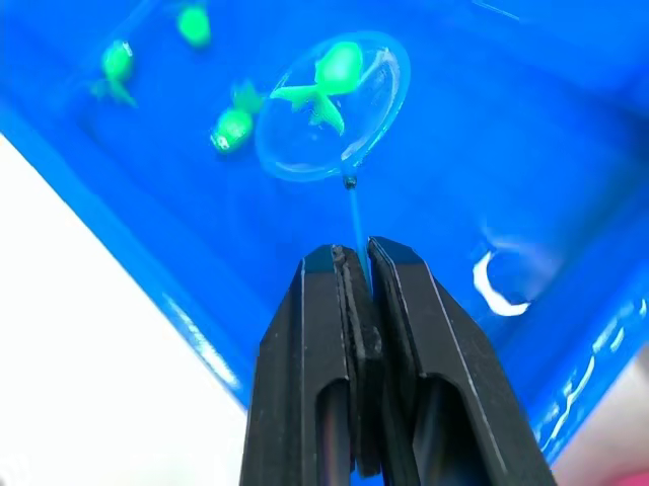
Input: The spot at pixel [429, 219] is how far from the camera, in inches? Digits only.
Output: 7.0
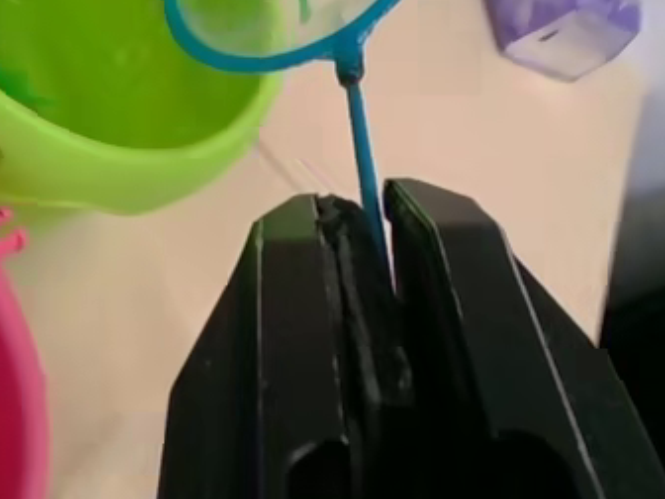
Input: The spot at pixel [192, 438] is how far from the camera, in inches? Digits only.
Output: 2.4
